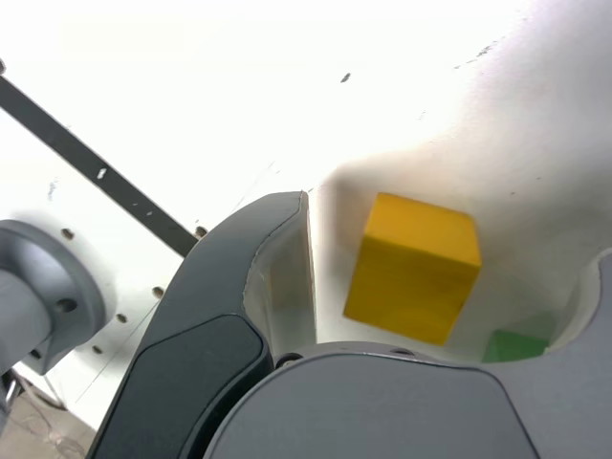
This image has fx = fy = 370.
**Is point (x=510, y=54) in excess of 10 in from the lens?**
No

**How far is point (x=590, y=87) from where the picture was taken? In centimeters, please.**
12.2 cm

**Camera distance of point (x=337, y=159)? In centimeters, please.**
16.1 cm

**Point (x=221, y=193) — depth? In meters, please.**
0.188 m

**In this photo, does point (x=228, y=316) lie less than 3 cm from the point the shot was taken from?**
No

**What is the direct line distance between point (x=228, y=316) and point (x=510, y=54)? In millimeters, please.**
125 mm

